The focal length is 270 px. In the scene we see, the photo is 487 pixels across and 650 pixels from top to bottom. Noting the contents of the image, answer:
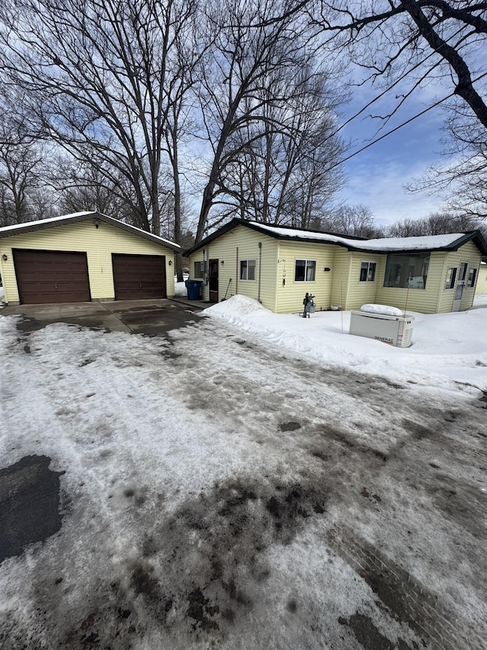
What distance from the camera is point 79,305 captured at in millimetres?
12414

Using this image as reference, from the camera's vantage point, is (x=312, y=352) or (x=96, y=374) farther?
(x=312, y=352)

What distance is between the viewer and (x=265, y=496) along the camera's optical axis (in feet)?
7.22

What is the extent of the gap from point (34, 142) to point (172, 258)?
10457mm

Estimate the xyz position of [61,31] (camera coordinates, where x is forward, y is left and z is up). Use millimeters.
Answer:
(14284, 9623, 15515)

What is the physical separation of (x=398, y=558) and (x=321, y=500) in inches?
22.7

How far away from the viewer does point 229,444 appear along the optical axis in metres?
2.84

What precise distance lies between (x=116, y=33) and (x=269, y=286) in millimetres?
18124

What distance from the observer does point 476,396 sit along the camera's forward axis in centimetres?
412

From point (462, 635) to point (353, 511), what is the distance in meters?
0.78

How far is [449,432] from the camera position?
318 centimetres

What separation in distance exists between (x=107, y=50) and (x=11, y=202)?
1914cm

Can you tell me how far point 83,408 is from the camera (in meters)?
3.49

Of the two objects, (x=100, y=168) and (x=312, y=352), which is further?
(x=100, y=168)

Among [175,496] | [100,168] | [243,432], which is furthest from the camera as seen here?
[100,168]

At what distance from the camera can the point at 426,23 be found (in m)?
7.10

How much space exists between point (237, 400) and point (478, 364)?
482 centimetres

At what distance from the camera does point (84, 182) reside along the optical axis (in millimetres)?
20652

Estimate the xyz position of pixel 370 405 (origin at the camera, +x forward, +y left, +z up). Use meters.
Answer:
(3.76, -1.77, -1.12)

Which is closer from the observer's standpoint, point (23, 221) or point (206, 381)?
point (206, 381)

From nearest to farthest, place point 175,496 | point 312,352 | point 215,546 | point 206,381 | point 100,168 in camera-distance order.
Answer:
1. point 215,546
2. point 175,496
3. point 206,381
4. point 312,352
5. point 100,168

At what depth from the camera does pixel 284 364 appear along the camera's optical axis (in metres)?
5.35

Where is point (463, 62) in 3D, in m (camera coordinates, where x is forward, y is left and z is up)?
(7.25, -5.91, 7.05)
